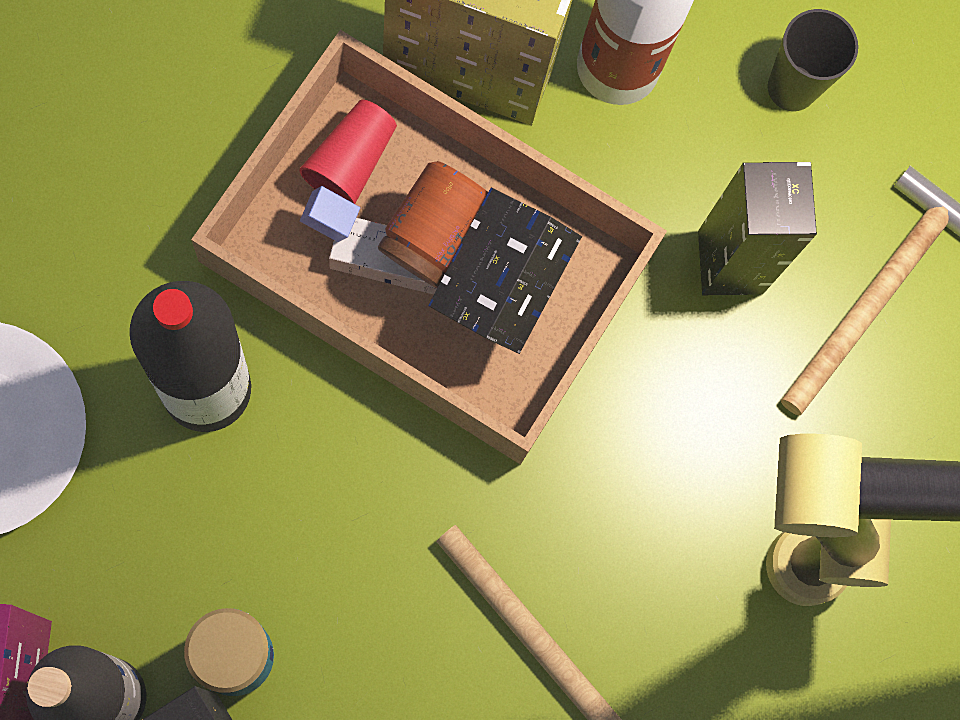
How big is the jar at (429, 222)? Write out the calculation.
Actual size: about 10.4 cm
Edge pixels: (405, 268), (458, 171)
Size in pixels = sqrt((458 - 405)^2 + (268 - 171)^2) = 111 px
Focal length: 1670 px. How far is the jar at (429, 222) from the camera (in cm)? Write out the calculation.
Distance = focal length * actual size / size in pixels = 1670 * 10.4 / 111 = 156.5 cm
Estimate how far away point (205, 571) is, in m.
1.600
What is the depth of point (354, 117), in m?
1.654
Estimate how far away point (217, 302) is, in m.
1.409
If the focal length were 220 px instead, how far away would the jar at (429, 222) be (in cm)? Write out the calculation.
Distance = focal length * actual size / size in pixels = 220 * 10.4 / 111 = 20.6 cm
